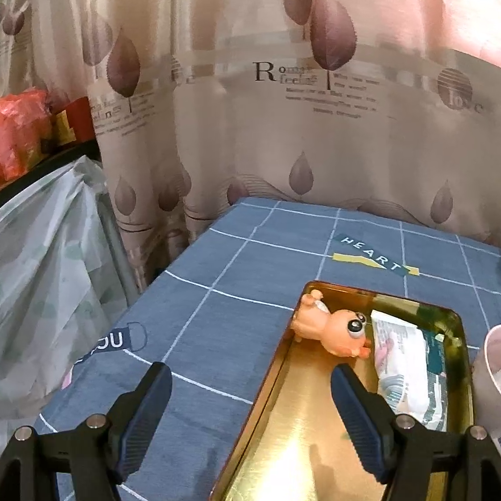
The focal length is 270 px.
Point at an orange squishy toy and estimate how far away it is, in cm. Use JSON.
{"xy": [333, 333], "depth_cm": 23.4}
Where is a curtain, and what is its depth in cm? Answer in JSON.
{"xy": [300, 116], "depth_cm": 41.2}
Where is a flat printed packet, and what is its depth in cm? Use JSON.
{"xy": [411, 366], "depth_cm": 19.8}
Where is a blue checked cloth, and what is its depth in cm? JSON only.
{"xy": [246, 260], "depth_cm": 39.5}
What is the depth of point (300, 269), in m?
0.38
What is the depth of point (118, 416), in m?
0.07
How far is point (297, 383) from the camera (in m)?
0.24
